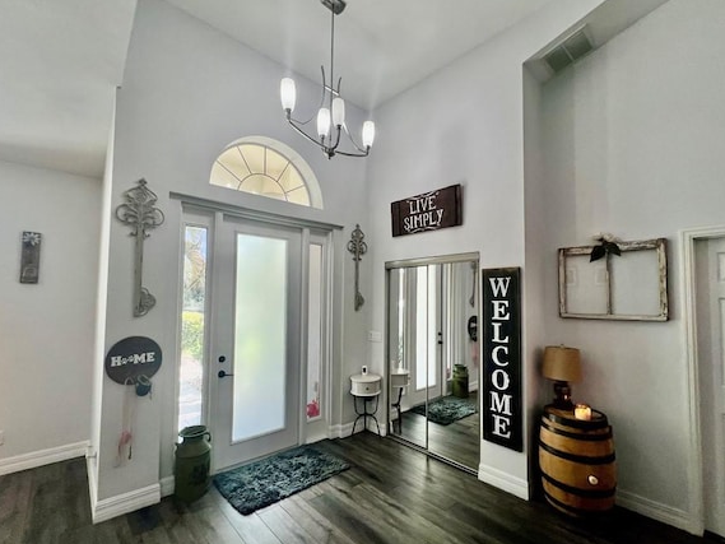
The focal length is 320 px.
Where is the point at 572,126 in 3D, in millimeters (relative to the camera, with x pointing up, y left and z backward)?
(1289, -1877, -2896)

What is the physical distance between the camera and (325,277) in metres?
3.68

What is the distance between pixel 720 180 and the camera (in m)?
2.20

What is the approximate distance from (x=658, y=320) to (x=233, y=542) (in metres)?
3.34

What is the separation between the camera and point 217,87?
299 cm

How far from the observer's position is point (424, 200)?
3.43m

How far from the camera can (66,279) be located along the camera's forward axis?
3.27 metres

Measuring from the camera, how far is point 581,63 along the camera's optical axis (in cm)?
290

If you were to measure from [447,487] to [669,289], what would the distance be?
90.9 inches

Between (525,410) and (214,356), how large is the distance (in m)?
2.73

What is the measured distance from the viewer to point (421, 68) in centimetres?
349

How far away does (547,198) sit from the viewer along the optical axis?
9.81 feet

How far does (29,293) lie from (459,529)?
14.1 ft

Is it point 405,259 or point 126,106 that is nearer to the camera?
point 126,106

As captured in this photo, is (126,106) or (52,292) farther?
(52,292)

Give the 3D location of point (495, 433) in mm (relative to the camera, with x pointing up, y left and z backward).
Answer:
(-1418, -1157, -2732)

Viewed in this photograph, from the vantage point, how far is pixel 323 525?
7.10 feet

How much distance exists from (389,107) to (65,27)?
310 centimetres

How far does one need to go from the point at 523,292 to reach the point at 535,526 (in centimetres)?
170

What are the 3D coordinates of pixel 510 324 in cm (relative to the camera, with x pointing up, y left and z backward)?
(-45, -127, -272)
